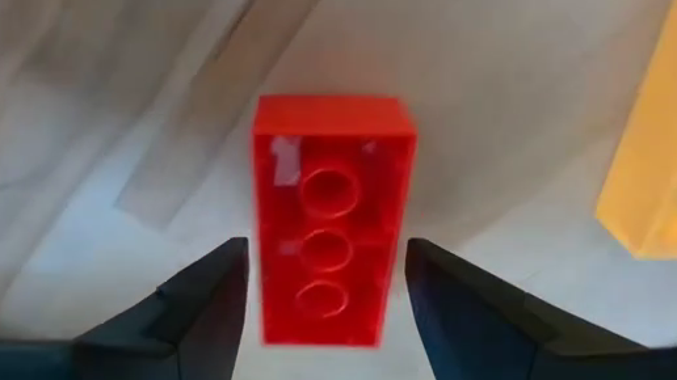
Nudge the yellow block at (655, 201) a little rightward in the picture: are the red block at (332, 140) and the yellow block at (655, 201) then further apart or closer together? Further apart.
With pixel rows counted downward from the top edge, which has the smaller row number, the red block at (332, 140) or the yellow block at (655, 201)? The red block.
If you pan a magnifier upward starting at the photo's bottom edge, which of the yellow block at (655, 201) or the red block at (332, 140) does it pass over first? The yellow block.
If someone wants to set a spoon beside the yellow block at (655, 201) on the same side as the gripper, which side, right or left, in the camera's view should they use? Left.
